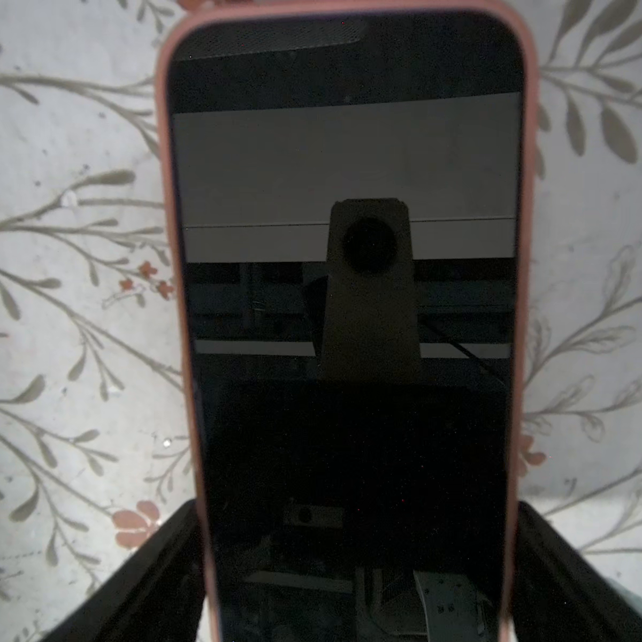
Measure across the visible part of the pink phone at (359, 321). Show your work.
True size ~ 8.2 cm
Endpoints: (180, 321), (525, 321)
Size in pixels = 525 - 180 = 345 px
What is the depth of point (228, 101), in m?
0.076
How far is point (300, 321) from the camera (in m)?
0.085
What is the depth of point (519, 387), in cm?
8.8
